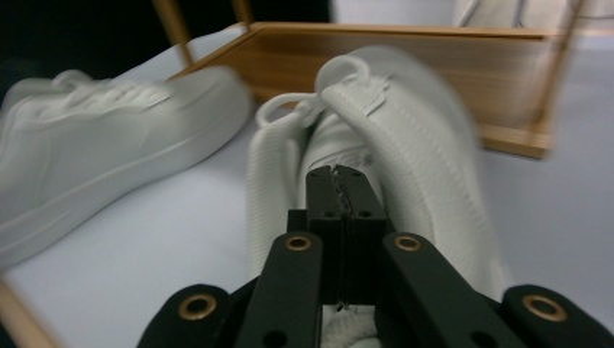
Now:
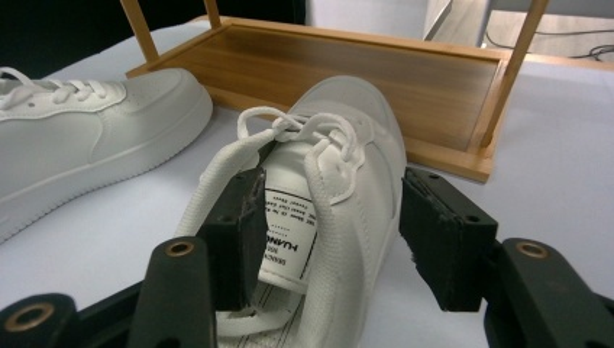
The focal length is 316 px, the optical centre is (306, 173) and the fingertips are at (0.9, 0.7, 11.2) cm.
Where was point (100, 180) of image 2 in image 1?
[150, 175]
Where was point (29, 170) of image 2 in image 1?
[86, 166]
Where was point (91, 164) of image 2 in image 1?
[141, 160]
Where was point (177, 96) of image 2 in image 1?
[217, 92]
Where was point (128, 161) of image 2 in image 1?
[174, 156]
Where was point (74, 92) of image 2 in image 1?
[124, 92]
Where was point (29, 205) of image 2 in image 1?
[87, 200]
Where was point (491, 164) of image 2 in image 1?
[548, 139]
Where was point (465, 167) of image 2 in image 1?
[517, 143]
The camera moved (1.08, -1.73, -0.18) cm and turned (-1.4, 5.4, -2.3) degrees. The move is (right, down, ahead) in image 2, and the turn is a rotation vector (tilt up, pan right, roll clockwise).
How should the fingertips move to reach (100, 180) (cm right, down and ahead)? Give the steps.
Match in image 1: (150, 175)
Lens distortion: small
Corrected for the turn = (150, 175) rotated by (1.4, -5.4, 2.3) degrees = (111, 160)
Disparity in y = 160 - 180 = -20 px
Pixels from centre = 160 - 173 = -13 px
Depth = (focal length × move down - pixels from centre × move ahead) / disparity = (316 × (-1.73) - (-13) × (-0.18)) / (-20) = (-546.68 - 2.34) / (-20) = -549.02 / (-20) = 27.5 cm
Right of the camera = (x - centre x) × depth / focal length = (100 - 306) × 27.5 / 316 = -17.9 cm
Down from the camera = (y - centre y) × depth / focal length = (180 - 173) × 27.5 / 316 = 0.6 cm
From the fingertips = (right, down, depth) - fingertips = (-17.9, 0.6, 27.5) - (0.9, 0.7, 11.2) = (-18.8, -0.1, 16.3) cm
Between the fingers? no
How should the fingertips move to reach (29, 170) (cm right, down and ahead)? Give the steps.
Match in image 1: (86, 166)
Lens distortion: small
Corrected for the turn = (86, 166) rotated by (1.4, -5.4, 2.3) degrees = (39, 147)
Disparity in y = 147 - 170 = -23 px
Pixels from centre = 147 - 173 = -26 px
Depth = (focal length × move down - pixels from centre × move ahead) / disparity = (316 × (-1.73) - (-26) × (-0.18)) / (-23) = (-546.68 - 4.68) / (-23) = -551.36 / (-23) = 24.0 cm
Right of the camera ≈ -21.3 cm
Down from the camera ≈ -0.2 cm
From the fingertips = (right, down, depth) - fingertips = (-21.3, -0.2, 24.0) - (0.9, 0.7, 11.2) = (-22.2, -0.9, 12.8) cm
Between the fingers? no
